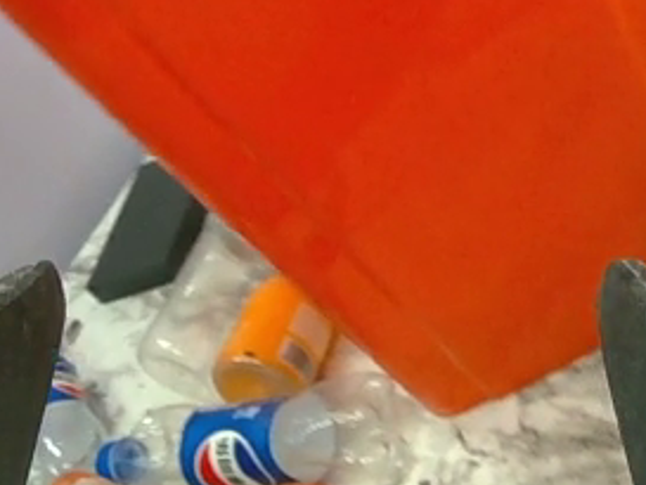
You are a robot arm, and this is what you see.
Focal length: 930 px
Input: 40 centimeters — is the point at x=561, y=483 closer than that to the camera?
Output: no
Input: Give the depth of the point at x=147, y=273 relative to the camera. I need it in cm. No need to be exact.
Output: The z-distance from the camera to the point at x=147, y=273 is 81 centimeters.
Input: What depth does the camera see the point at x=540, y=119 at in cm? No need to be exact.
Output: The depth of the point at x=540, y=119 is 41 centimeters.
Input: What's the z-distance of the point at x=216, y=98 from the camera in cm? No need to be exact.
Output: The image puts the point at x=216, y=98 at a depth of 38 centimeters.
Input: What's the z-distance of the point at x=289, y=270 from the camera in cm? No need to be exact.
Output: The camera's distance to the point at x=289, y=270 comes out to 46 centimeters.
Input: Is it the case that the point at x=315, y=351 is closer to the camera than the point at x=488, y=332?
Output: no
Input: how far away is the point at x=488, y=332 from the point at x=315, y=351
I need it in cm. No need to be exact.
Output: distance from the point at x=315, y=351 to the point at x=488, y=332 is roughly 15 centimeters
Input: How far apart are the point at x=216, y=98 and the point at x=147, y=273 in real space, point to point in cm? No need to be exact.
Output: The point at x=216, y=98 and the point at x=147, y=273 sit about 45 centimeters from each other.
